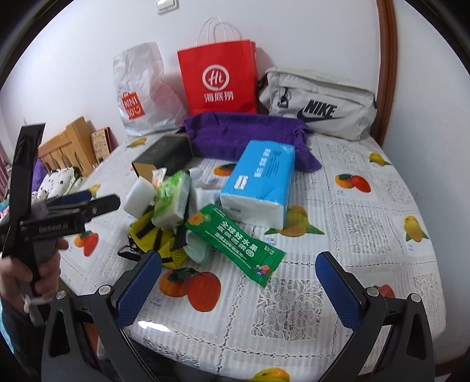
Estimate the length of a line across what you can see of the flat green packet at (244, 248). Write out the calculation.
Physical span ~ 12.4 cm
Endpoints: (195, 215), (275, 270)
Span in pixels = sqrt((275 - 195)**2 + (270 - 215)**2) = 97 px
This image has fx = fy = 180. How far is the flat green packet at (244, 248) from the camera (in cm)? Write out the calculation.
Distance = focal length * physical span / span in pixels = 180 * 12.4 / 97 = 23.0 cm
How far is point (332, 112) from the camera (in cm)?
41.5
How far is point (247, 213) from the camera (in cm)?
25.1
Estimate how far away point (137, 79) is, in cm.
40.0
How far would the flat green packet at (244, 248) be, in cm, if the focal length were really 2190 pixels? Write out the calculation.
Distance = focal length * physical span / span in pixels = 2190 * 12.4 / 97 = 280.0 cm
